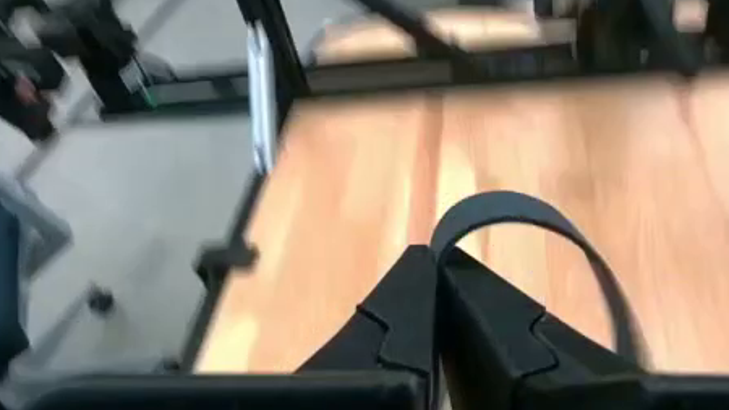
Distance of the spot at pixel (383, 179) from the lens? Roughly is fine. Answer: It's about 53 cm away.
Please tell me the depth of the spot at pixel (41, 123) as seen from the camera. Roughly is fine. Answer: It's 55 cm away.
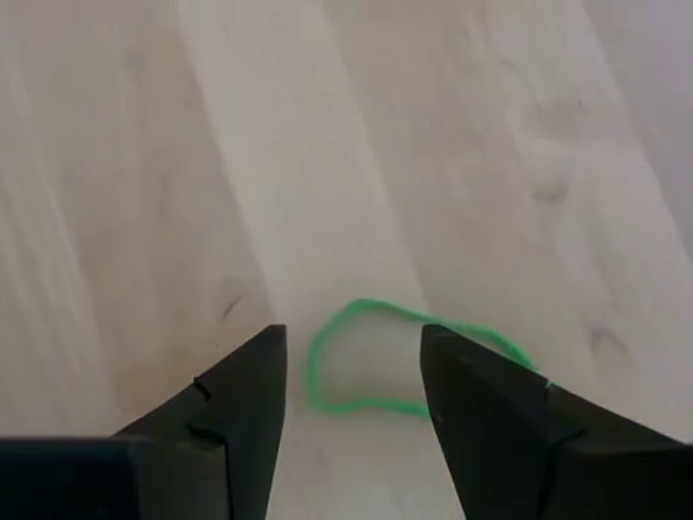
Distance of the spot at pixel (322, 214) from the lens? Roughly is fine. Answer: It's about 15 cm away.
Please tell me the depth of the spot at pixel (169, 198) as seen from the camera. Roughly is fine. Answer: It's 14 cm away.
